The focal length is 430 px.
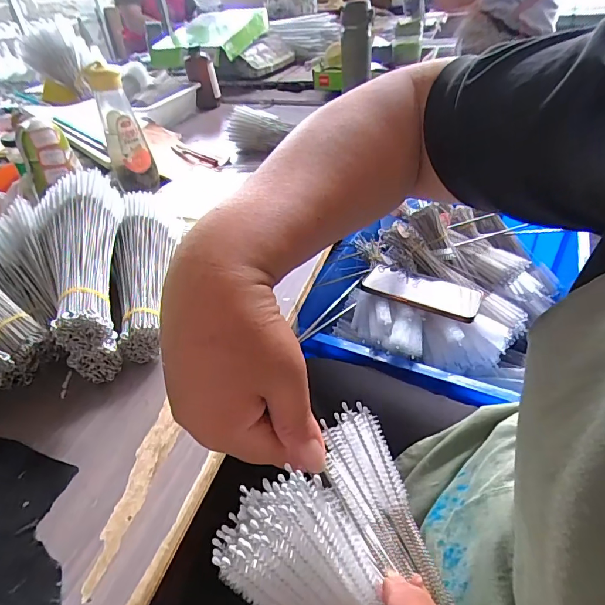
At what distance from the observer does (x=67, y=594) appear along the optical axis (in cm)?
27.5

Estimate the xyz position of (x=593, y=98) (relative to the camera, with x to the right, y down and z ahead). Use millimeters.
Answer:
(146, -102, 214)

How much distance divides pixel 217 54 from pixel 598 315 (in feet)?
3.795

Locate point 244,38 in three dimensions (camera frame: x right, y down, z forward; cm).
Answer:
(-17.0, -77.0, 124.7)

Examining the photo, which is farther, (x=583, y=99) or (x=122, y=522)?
(x=122, y=522)

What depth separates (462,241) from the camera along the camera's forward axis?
712 mm

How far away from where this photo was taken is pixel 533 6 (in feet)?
4.288

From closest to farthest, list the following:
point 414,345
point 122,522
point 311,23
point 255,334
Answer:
point 255,334 → point 122,522 → point 414,345 → point 311,23

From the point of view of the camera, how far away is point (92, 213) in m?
0.467

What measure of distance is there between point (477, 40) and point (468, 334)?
1246 millimetres

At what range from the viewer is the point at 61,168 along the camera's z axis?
0.612 metres

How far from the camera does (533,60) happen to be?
0.791 ft

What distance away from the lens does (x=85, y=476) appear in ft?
1.109

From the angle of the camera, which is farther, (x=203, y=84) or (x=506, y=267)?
(x=203, y=84)

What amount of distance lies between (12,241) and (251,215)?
412 mm

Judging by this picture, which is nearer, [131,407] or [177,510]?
[177,510]

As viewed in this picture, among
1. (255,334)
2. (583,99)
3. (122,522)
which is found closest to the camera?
(255,334)

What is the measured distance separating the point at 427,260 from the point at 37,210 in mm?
544

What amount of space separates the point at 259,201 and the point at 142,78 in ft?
3.523

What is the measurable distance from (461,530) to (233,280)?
275mm

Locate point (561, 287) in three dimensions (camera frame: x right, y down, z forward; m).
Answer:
(0.499, -0.029, 0.823)

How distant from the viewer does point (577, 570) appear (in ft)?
0.496

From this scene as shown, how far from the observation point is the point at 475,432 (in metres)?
0.429
